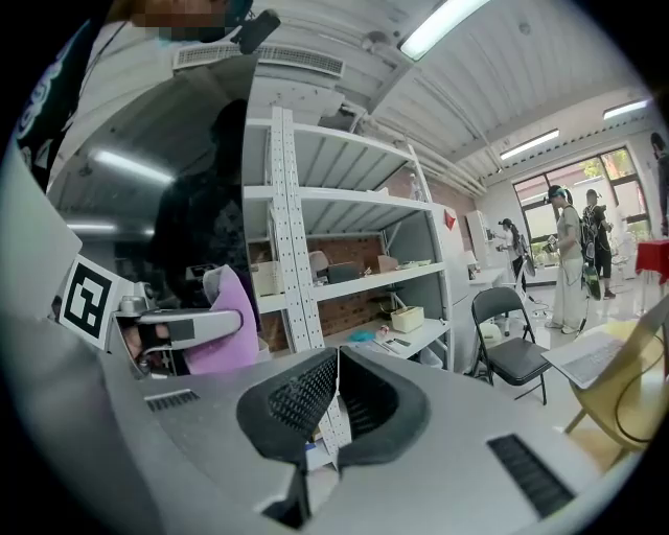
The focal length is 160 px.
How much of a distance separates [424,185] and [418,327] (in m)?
1.047

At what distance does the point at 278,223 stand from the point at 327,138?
2.160ft

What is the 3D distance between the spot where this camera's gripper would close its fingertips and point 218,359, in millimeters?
138

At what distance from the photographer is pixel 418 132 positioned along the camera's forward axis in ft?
5.600

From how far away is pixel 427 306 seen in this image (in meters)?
1.239

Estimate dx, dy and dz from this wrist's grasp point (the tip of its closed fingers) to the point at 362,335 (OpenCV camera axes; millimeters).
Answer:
(172, 401, 926)

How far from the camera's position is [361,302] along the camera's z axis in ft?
4.771

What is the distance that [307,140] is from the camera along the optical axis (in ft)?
2.504

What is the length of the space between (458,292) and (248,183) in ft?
6.553

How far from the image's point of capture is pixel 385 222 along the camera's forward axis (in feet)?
4.249

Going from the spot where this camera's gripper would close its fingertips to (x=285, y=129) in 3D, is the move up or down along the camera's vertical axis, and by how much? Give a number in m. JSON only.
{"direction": "up", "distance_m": 0.768}

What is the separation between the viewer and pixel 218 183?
18.3 cm

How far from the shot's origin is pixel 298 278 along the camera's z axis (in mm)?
584

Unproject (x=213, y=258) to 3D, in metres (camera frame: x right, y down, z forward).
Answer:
(-0.169, -0.016, 0.181)

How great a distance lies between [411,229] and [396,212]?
28.4cm

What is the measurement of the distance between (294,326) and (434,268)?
902 mm

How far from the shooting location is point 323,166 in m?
1.042

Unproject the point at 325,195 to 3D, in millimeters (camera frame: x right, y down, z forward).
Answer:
(-61, -357, 709)

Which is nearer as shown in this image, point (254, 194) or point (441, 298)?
point (254, 194)

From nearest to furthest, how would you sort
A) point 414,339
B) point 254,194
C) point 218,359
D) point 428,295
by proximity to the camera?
point 218,359 → point 254,194 → point 414,339 → point 428,295

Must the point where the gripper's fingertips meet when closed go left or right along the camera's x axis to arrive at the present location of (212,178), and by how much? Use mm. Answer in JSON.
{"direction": "left", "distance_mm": 182}

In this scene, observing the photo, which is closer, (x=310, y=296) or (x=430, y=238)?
(x=310, y=296)

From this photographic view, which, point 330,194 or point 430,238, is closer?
point 330,194

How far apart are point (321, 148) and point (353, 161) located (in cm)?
28.4

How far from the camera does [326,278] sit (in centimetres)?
71.8

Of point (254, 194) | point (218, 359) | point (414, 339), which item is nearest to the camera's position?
point (218, 359)

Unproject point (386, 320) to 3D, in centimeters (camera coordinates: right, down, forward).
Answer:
(43.3, 45.2, 135.1)
